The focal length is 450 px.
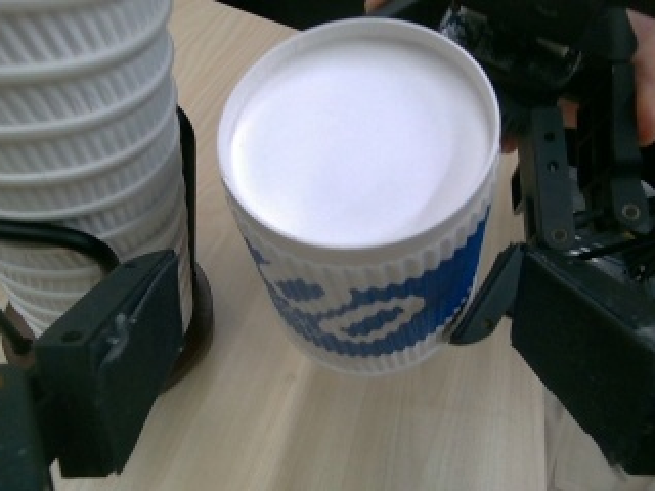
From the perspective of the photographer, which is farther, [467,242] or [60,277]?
[60,277]

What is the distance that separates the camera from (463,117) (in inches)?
3.86

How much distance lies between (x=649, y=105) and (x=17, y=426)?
18.0 cm

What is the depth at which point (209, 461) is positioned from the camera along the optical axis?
21.3 centimetres

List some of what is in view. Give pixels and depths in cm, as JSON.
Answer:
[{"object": "blue-and-white paper cup", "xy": [363, 205], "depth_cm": 9.2}]

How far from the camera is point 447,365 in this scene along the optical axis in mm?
277

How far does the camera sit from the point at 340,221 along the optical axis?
0.091 meters

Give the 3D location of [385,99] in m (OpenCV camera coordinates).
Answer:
(0.013, -0.034, 0.103)

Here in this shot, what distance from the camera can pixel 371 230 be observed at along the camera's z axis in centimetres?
8.9

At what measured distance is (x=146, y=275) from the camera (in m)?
0.083

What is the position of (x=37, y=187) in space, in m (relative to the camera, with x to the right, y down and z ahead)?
(-0.078, -0.016, 0.115)

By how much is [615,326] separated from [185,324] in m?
0.205

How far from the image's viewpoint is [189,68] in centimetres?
41.8

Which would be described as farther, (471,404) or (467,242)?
(471,404)

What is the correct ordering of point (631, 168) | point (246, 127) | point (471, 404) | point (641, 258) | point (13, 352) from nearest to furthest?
1. point (246, 127)
2. point (631, 168)
3. point (13, 352)
4. point (471, 404)
5. point (641, 258)

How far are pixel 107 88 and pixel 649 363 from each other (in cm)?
12.3

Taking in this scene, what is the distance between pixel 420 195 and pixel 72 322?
6.7 cm

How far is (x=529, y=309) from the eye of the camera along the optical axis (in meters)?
0.092
